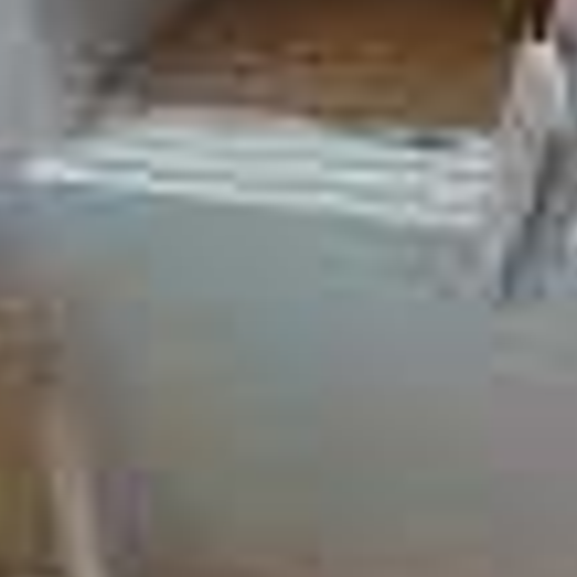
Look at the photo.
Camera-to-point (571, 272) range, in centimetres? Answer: ~37.0cm
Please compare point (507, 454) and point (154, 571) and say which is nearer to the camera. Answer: Point (507, 454)
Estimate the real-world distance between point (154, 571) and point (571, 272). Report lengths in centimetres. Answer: ~23.4cm
